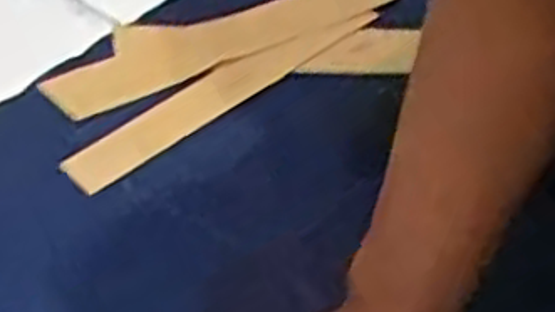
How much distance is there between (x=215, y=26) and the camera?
0.700 metres

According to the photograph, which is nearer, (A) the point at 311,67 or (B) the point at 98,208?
(B) the point at 98,208

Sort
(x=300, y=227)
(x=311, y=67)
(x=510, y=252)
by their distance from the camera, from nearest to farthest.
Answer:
(x=510, y=252) < (x=300, y=227) < (x=311, y=67)

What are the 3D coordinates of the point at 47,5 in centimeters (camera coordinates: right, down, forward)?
(-17.3, -11.3, 72.9)

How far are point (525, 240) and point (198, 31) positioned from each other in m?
0.317

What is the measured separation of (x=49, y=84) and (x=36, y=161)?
7.6 centimetres

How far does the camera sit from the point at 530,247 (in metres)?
0.461

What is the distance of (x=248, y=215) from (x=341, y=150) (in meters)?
0.075

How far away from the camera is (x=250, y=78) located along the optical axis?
0.661m

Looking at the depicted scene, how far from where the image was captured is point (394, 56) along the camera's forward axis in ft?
2.219

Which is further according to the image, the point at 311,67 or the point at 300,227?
the point at 311,67

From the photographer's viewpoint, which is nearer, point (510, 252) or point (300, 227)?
point (510, 252)

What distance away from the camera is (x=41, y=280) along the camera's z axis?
1.807ft

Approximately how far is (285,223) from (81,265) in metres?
0.121

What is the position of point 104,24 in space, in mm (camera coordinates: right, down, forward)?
(-126, -96, 710)

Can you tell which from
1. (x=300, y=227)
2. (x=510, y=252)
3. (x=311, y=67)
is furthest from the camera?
(x=311, y=67)

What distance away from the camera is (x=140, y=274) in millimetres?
561

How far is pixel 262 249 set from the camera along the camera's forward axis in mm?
575

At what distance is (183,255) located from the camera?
1.874 ft

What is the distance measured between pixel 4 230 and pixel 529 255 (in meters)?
0.294

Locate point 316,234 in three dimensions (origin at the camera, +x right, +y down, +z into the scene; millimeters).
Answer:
(22, 45, 579)

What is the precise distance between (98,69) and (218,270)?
18.8 centimetres

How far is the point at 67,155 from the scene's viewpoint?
1.997ft
